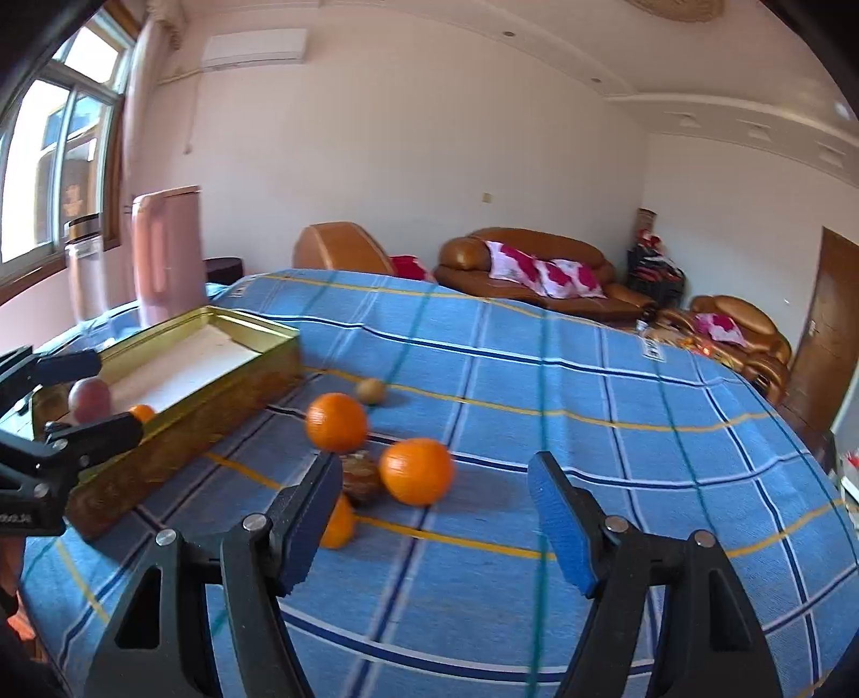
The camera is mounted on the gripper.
Is the sign of range_to(the small round orange at (416, 469)) minus range_to(the small tan round fruit at (371, 391)) positive or negative?
Negative

Were the two exactly the same model, which would appear tinier in this gripper's view, the small tan round fruit at (371, 391) or the small round orange at (416, 469)?
The small tan round fruit

